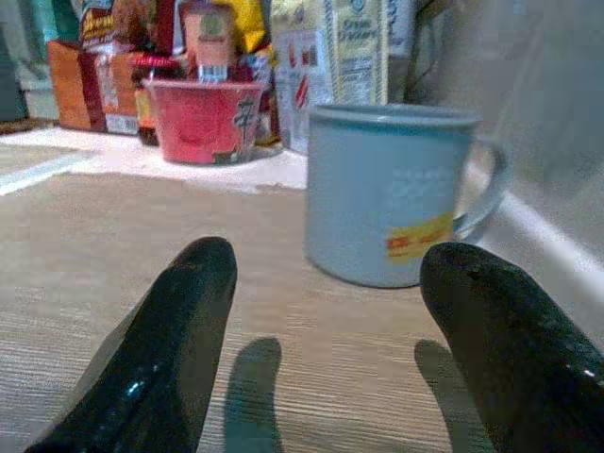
what's the real distance the surface at <413, 417> to the surface at <171, 56>
In mm, please. Number only.
Answer:
529
How far back from the lens is the surface at <244, 239>, in mm? Number only.
Answer:
232
Which object, the surface at <171, 56> or the surface at <372, 399>, has more distance to the camera?
Answer:
surface at <171, 56>
which is deeper the surface at <73, 104> or the surface at <578, 134>
Answer:
surface at <73, 104>
